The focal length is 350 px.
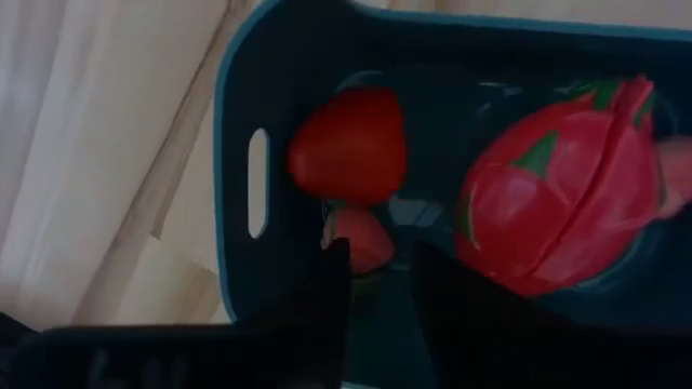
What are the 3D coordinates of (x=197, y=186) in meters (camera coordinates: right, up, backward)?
(-0.068, 0.005, -0.157)

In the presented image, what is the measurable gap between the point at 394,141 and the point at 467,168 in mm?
38

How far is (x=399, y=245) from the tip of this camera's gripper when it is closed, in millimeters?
37

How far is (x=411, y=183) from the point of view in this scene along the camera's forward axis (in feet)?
0.451

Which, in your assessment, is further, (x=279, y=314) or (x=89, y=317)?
(x=89, y=317)

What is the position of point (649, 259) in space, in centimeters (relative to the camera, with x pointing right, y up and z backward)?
(11.3, -2.3, -13.0)

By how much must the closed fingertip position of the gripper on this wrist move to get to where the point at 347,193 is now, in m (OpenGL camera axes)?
(-0.010, 0.020, -0.006)

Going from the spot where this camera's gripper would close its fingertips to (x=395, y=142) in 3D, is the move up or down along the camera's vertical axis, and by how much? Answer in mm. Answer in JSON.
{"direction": "up", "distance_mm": 37}

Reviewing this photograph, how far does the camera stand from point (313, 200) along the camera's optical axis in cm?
13.5

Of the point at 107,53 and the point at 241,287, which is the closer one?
the point at 241,287

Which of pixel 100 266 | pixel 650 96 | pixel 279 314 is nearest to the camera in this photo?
pixel 279 314

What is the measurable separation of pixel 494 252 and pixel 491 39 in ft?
0.195

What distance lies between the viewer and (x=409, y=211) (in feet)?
0.463

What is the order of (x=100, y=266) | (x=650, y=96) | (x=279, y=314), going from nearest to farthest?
(x=279, y=314) → (x=650, y=96) → (x=100, y=266)

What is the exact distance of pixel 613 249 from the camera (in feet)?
0.303

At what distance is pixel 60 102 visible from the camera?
15.3 centimetres

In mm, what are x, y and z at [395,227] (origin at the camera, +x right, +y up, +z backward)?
(19, -12, -144)

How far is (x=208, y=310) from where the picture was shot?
178 millimetres

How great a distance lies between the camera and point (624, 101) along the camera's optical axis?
3.41 inches

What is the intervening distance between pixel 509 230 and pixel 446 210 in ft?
0.142

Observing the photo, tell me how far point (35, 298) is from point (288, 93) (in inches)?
7.74

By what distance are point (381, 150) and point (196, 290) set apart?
12.4cm

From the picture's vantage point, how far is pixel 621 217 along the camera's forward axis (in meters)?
0.088

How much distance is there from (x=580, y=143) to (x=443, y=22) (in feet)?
0.154

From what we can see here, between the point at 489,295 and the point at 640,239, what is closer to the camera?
the point at 489,295

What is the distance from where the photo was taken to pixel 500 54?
10.7 centimetres

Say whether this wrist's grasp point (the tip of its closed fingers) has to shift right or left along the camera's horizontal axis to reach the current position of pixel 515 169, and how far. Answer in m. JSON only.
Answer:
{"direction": "right", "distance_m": 0.036}
